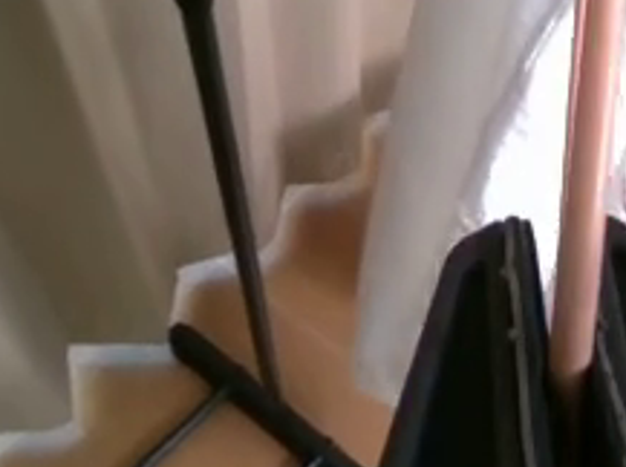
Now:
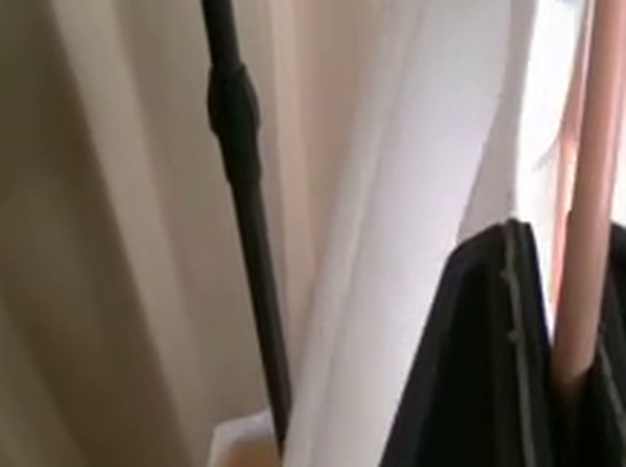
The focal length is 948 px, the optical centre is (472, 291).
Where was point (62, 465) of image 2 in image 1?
[21, 306]
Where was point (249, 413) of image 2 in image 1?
[212, 255]
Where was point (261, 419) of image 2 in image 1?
[224, 261]
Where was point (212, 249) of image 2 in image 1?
[166, 83]
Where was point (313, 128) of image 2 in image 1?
out of view
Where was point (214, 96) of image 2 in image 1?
out of view
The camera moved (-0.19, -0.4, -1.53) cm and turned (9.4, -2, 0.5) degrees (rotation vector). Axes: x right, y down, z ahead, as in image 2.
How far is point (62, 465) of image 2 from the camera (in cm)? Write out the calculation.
In image 1: (21, 306)
Lens distortion: small
Corrected for the turn = (21, 306) rotated by (-9.4, 2, -0.5) degrees = (55, 466)
Parallax in x = 55 - 62 = -7 px, too small to triangulate
Depth ~ 105.2 cm
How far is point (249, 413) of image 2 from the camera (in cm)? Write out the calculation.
In image 1: (212, 255)
Lens distortion: small
Corrected for the turn = (212, 255) rotated by (-9.4, 2, -0.5) degrees = (246, 413)
Parallax in x = 246 - 249 = -3 px, too small to triangulate
Depth ~ 134.8 cm
